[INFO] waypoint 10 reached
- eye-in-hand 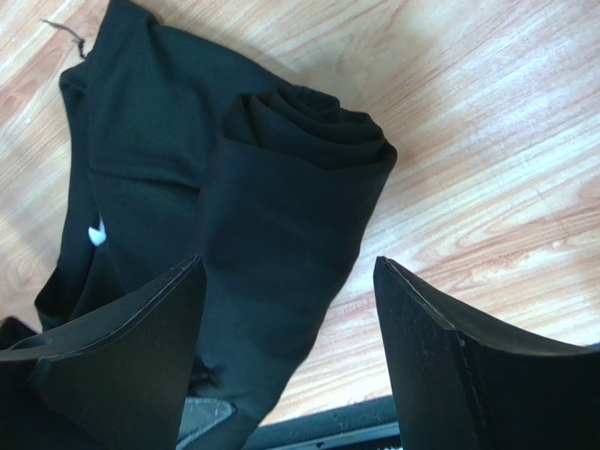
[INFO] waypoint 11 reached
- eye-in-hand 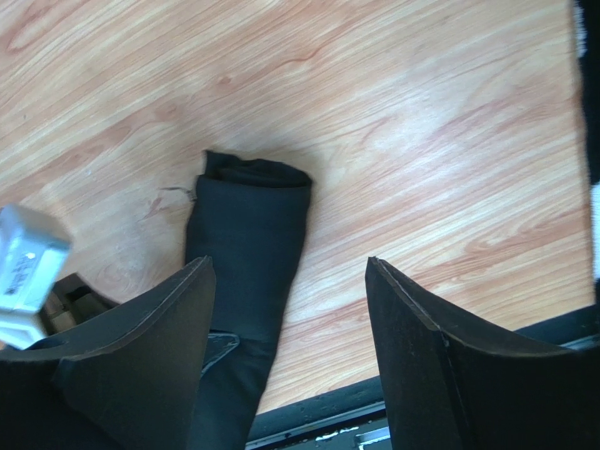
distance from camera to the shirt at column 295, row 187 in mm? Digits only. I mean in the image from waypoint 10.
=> 170
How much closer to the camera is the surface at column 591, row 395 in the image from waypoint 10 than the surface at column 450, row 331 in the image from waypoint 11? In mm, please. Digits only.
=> 34
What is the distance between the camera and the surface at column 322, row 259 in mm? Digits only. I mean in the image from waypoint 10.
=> 184
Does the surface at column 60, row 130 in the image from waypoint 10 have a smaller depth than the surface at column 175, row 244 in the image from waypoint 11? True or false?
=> True
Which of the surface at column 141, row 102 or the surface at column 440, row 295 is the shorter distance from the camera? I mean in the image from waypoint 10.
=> surface at column 440, row 295
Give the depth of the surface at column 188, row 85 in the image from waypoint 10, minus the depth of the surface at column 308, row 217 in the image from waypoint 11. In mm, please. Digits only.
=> -107
